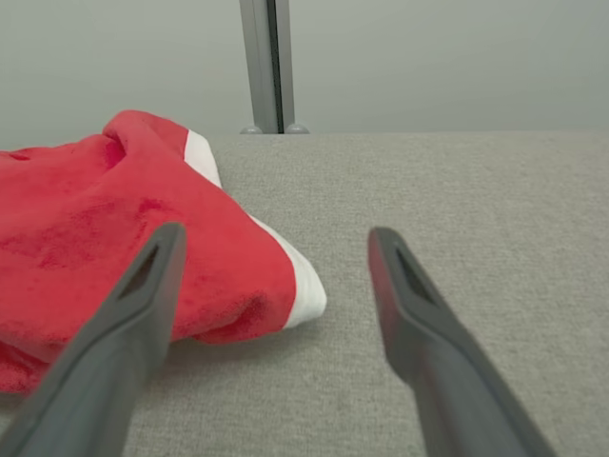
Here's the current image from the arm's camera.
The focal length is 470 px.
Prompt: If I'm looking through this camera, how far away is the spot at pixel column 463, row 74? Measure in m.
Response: Approximately 0.638 meters.

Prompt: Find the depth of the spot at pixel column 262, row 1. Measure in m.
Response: Approximately 0.608 meters.

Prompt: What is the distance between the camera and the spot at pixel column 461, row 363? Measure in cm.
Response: Approximately 7.5 centimeters.

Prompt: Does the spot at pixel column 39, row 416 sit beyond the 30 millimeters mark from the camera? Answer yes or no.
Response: Yes.

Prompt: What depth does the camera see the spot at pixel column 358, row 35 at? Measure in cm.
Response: Approximately 62.1 centimeters.

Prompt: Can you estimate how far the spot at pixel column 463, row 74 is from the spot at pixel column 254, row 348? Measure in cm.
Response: Approximately 55.8 centimeters.

